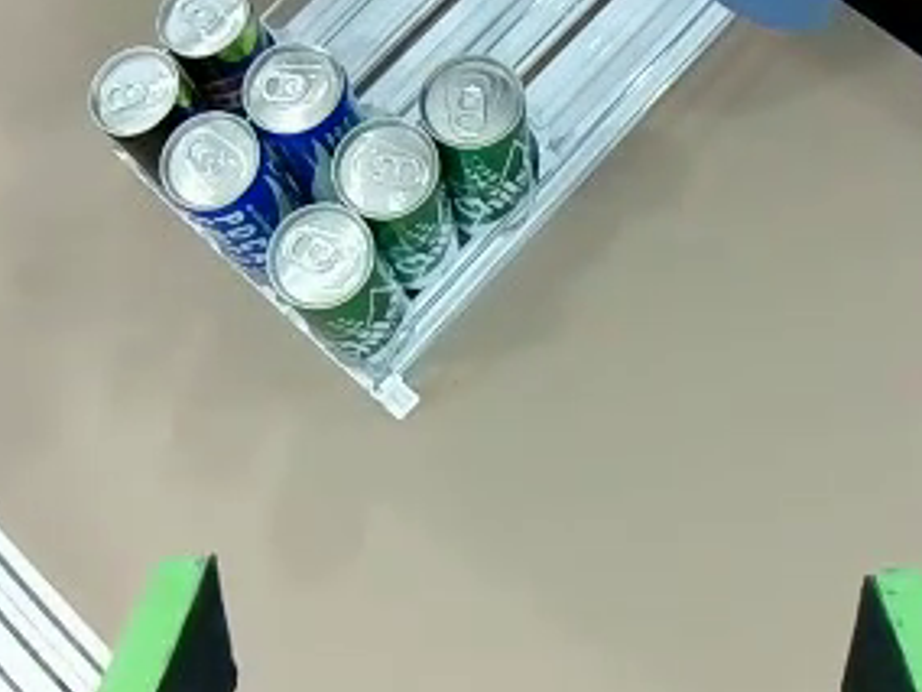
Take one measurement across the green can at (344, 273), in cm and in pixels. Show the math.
Actual size ≈ 4.7 cm
Edge pixels: (303, 315), (374, 244)
Size in pixels = √((374 - 303)² + (315 - 244)²) = 100 px
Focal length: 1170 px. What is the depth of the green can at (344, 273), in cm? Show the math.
Depth = focal length · actual size / size in pixels = 1170 · 4.7 / 100 = 55.0 cm
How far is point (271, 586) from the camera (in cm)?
63.3
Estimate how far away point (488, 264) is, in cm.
67.3
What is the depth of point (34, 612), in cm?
76.4
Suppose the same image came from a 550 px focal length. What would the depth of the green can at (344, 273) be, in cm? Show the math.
Depth = focal length · actual size / size in pixels = 550 · 4.7 / 100 = 25.9 cm
